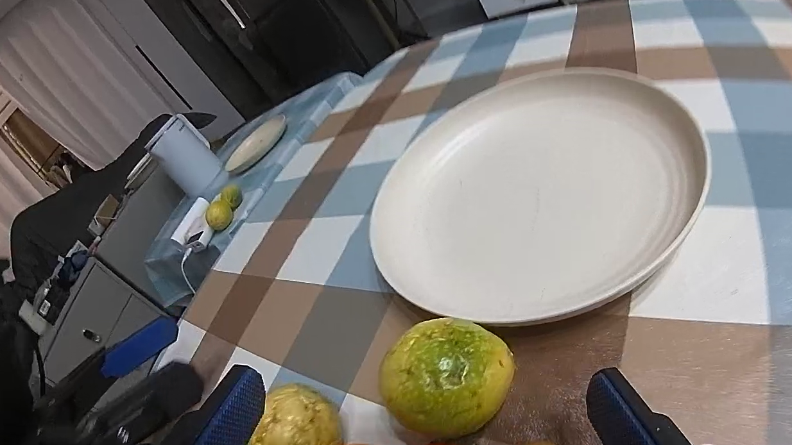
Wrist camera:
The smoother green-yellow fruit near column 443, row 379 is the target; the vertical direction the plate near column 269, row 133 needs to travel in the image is down.
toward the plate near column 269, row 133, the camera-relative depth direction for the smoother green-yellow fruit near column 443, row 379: farther
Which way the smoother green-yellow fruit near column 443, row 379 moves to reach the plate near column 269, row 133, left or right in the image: left.
